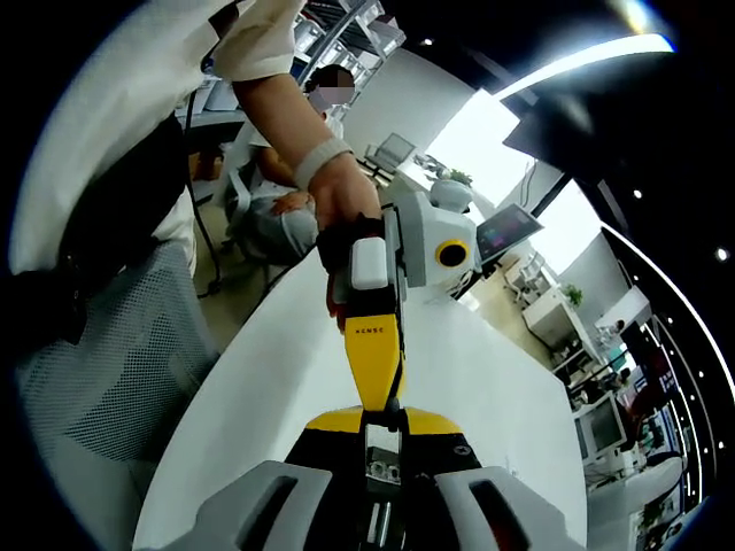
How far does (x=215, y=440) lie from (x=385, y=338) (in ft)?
0.784

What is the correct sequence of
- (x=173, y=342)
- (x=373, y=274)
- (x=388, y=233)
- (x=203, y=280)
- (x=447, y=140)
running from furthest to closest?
1. (x=447, y=140)
2. (x=203, y=280)
3. (x=173, y=342)
4. (x=388, y=233)
5. (x=373, y=274)

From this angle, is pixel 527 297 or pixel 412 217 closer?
pixel 412 217

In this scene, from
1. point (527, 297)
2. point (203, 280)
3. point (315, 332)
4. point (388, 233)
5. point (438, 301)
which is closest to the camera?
point (388, 233)

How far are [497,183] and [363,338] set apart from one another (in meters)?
4.585

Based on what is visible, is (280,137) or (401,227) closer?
(401,227)

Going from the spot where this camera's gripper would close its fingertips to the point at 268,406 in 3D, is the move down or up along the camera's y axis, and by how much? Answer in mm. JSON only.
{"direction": "down", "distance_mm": 78}

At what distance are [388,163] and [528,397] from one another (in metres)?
3.536

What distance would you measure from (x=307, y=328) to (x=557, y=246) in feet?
17.424

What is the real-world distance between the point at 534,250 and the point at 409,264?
517.3 centimetres

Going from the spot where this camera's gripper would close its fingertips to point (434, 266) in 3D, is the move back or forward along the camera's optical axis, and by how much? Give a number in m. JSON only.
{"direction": "forward", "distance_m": 0.077}

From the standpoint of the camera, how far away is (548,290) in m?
3.595

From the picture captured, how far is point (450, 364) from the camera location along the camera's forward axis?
50.6 centimetres

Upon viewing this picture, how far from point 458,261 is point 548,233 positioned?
16.772 ft

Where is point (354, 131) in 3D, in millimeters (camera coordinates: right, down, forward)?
(-419, -2746, 3482)

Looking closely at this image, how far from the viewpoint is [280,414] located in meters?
0.254

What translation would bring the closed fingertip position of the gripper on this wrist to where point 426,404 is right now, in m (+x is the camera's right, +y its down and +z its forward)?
(0.080, 0.136, 0.267)

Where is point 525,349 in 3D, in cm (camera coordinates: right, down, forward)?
(213.4, 83.2, 302.5)

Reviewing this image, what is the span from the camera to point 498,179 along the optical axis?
11.899ft

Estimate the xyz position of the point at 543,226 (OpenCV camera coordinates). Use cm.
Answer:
(49.1, -19.6, 58.7)

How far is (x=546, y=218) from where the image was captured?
377.7 centimetres

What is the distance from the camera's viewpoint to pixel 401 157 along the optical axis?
3305 millimetres

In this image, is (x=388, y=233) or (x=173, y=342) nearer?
(x=388, y=233)

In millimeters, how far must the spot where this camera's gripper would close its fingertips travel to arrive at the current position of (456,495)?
83

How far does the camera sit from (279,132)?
211 millimetres

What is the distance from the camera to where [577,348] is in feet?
10.312

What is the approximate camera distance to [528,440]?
468mm
